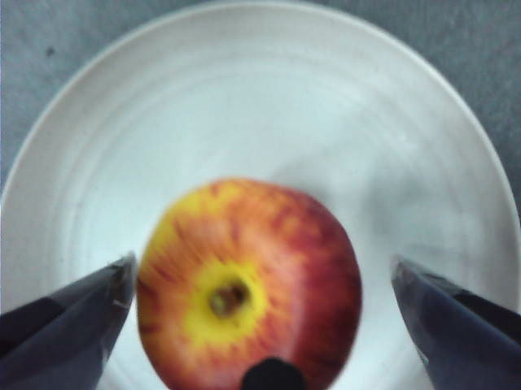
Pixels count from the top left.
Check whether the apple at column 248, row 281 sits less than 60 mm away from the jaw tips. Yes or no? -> Yes.
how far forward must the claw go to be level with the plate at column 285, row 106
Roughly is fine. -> ~2 in.
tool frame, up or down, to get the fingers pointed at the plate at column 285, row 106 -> Up.
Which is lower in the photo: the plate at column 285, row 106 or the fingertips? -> The fingertips.
